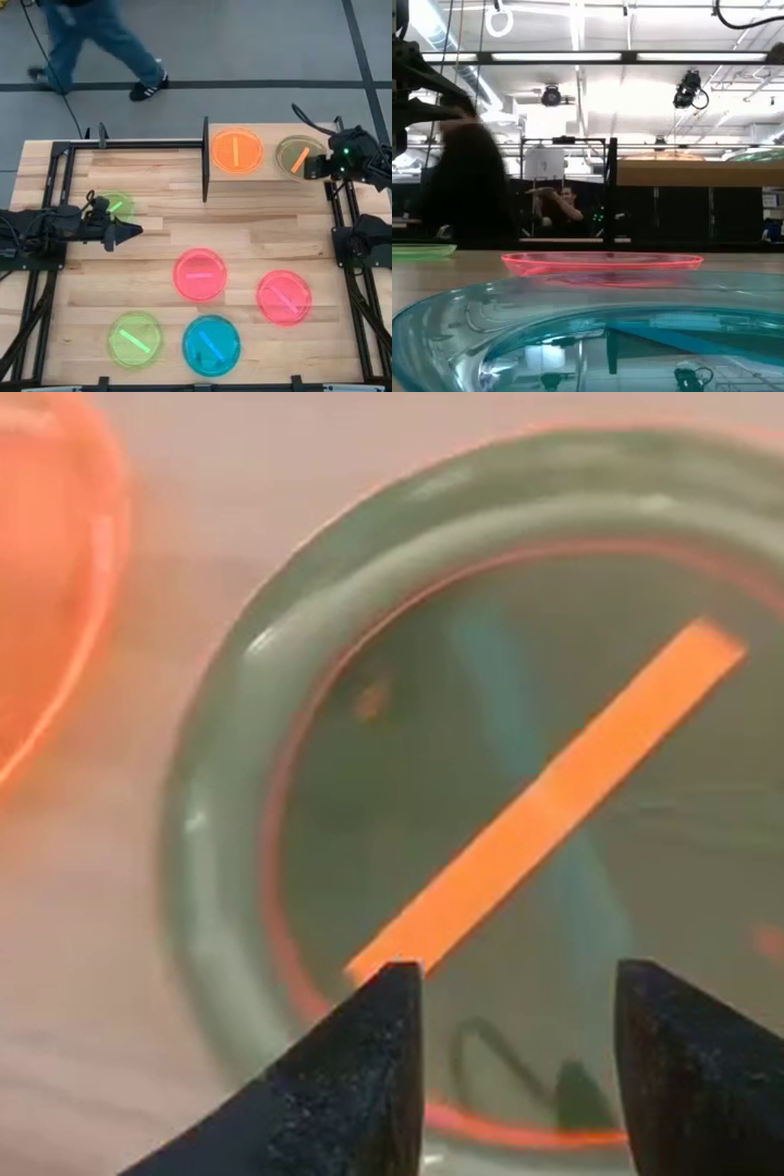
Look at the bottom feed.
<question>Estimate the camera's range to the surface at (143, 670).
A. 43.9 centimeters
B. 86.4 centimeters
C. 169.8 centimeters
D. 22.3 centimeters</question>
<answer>D. 22.3 centimeters</answer>
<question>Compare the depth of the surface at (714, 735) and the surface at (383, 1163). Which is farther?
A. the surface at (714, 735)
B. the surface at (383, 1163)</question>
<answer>A. the surface at (714, 735)</answer>
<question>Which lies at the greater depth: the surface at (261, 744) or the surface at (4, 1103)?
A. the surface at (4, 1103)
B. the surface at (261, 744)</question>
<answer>A. the surface at (4, 1103)</answer>
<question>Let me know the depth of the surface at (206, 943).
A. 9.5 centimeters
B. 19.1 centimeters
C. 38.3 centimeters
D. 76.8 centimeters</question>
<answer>B. 19.1 centimeters</answer>
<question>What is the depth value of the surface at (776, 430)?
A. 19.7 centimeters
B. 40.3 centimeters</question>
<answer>A. 19.7 centimeters</answer>
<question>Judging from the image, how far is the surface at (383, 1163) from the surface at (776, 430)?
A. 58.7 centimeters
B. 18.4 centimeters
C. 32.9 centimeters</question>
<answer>B. 18.4 centimeters</answer>
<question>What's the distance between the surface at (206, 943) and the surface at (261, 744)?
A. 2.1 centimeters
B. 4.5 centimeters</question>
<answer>B. 4.5 centimeters</answer>
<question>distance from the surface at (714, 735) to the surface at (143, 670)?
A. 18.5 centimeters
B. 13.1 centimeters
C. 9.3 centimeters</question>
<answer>B. 13.1 centimeters</answer>
